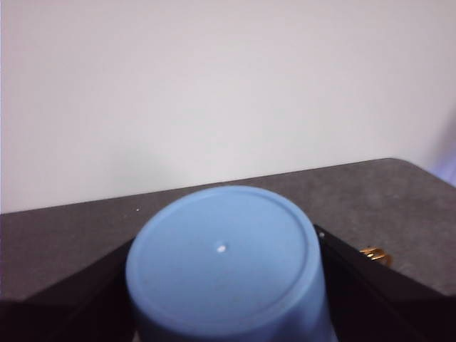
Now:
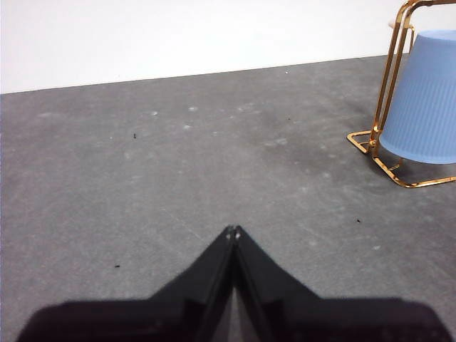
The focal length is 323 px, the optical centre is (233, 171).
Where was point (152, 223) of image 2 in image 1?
out of view
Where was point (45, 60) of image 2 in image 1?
out of view
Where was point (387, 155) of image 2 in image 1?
out of view
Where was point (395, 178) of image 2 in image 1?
out of view
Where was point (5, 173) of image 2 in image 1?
out of view
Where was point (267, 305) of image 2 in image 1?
on the gripper
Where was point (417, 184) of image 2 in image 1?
out of view
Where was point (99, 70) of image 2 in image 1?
out of view
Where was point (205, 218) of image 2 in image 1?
out of view
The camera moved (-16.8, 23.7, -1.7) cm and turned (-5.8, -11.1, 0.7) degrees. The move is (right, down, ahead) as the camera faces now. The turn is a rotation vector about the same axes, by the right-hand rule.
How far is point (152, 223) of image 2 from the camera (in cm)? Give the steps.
Same point in image 1: out of view, so can't triangulate
Estimated depth ≈ 31.9 cm
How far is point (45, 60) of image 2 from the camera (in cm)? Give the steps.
Same point in image 1: out of view, so can't triangulate
Estimated depth ≈ 65.7 cm
